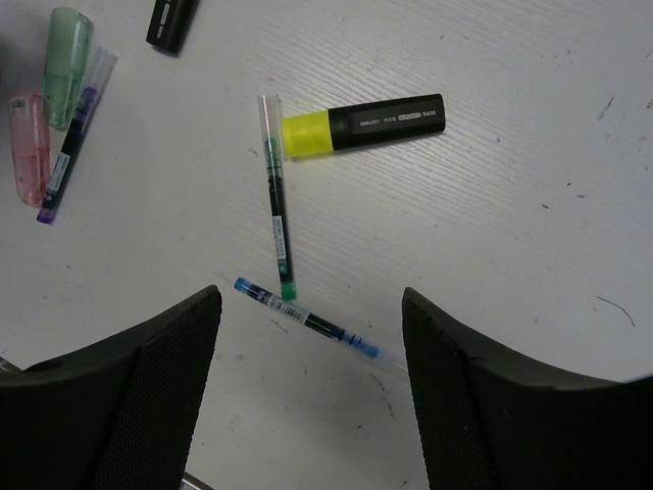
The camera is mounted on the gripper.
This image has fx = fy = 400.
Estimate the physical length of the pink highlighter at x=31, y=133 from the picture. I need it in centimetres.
8.5 centimeters

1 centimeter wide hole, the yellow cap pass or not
No

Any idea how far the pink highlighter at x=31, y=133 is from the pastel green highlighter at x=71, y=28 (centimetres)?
8.4 centimeters

